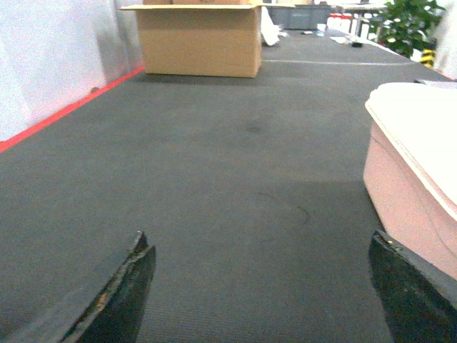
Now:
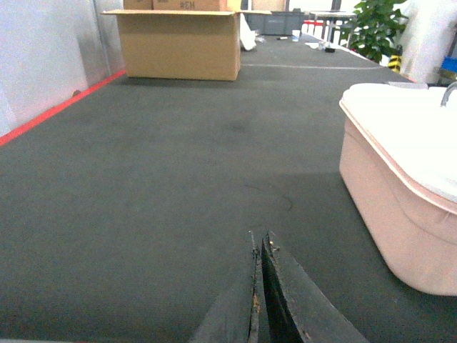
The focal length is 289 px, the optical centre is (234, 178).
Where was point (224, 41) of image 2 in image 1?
[244, 36]
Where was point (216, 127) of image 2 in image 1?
[231, 127]
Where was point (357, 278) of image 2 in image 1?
[380, 309]
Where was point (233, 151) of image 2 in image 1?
[248, 153]
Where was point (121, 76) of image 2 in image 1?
[139, 73]
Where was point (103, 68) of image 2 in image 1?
[121, 65]
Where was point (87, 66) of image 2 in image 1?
[105, 62]
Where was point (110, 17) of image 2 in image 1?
[129, 13]
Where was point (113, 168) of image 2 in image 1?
[121, 170]
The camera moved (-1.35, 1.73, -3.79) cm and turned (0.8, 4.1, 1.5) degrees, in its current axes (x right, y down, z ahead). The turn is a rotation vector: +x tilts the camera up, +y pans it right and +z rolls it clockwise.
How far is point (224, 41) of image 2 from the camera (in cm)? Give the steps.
Same point in image 1: (244, 36)
Lens distortion: small
With the camera's turn undone = (244, 36) rotated by (-0.8, -4.1, -1.5) degrees = (220, 41)
Shift in x = 220 - 224 = -4 px, too small to triangulate
Depth ≈ 110.2 cm
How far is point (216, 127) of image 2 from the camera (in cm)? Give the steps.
Same point in image 1: (231, 127)
Lens distortion: small
With the camera's turn undone = (231, 127) rotated by (-0.8, -4.1, -1.5) degrees = (209, 131)
Shift in x = 209 - 216 = -7 px, too small to triangulate
Depth ≈ 76.4 cm
